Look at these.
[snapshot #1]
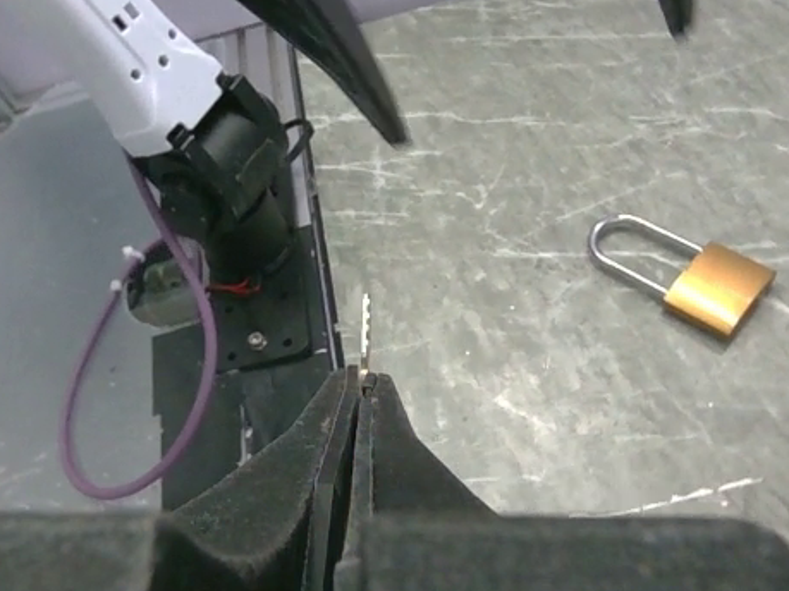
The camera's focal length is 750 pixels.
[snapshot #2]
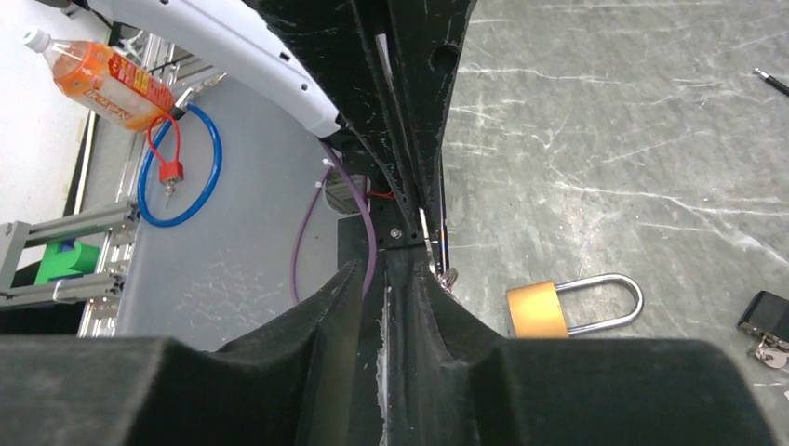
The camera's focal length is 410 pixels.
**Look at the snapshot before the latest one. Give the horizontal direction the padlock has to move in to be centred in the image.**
left

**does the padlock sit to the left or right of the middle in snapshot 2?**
right

